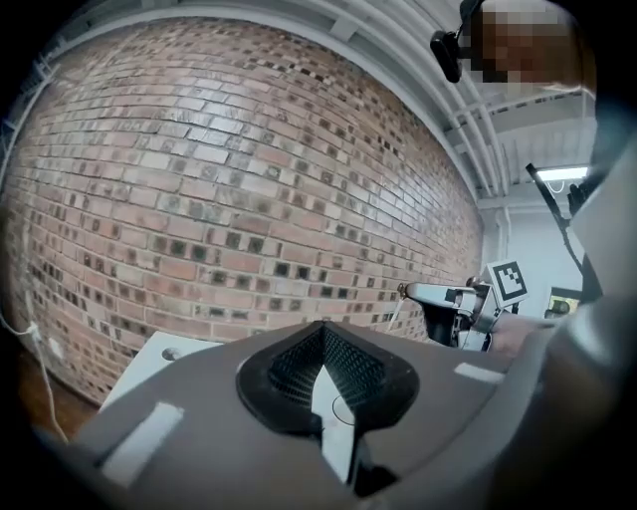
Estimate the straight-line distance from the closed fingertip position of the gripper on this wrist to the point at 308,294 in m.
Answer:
0.435

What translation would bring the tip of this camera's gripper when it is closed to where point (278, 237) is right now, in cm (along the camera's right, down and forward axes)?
(-14.1, -9.7, 36.2)

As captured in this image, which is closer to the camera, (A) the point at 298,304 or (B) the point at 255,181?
(B) the point at 255,181

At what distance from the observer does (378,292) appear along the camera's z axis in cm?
68.9

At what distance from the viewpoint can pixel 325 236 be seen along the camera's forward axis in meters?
0.545

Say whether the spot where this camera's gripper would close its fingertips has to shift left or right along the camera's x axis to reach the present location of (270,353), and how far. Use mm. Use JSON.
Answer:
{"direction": "left", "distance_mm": 32}

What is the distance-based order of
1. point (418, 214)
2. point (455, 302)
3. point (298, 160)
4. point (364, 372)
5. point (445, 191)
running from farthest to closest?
1. point (445, 191)
2. point (418, 214)
3. point (298, 160)
4. point (455, 302)
5. point (364, 372)

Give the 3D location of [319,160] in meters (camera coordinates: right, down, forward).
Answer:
(0.001, -0.339, 0.515)

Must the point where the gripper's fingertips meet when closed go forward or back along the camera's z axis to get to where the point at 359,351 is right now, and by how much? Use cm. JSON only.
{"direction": "back", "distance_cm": 4.2}

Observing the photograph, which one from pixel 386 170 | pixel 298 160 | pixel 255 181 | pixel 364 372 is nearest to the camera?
pixel 364 372

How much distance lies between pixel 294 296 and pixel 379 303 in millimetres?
445

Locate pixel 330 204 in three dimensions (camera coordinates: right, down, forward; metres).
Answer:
(0.041, -0.174, 0.545)

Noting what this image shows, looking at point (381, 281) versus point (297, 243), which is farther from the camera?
point (381, 281)

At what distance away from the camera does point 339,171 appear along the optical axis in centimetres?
55.4

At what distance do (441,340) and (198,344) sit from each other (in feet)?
2.061

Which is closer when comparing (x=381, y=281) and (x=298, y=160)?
(x=298, y=160)

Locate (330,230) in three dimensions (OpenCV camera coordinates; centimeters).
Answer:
(4.1, -7.7, 55.3)

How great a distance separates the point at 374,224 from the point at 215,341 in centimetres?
76.6

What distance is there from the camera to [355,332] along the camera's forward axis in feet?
0.301

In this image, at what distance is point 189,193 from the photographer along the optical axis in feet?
1.128

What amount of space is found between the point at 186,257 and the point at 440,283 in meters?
1.542

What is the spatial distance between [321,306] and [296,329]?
1.611 ft

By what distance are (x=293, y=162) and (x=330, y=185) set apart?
0.161 m

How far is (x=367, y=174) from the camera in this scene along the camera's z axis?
61.6cm

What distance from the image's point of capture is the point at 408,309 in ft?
2.707

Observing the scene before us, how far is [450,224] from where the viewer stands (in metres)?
1.059

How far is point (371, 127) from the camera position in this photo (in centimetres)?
62.1
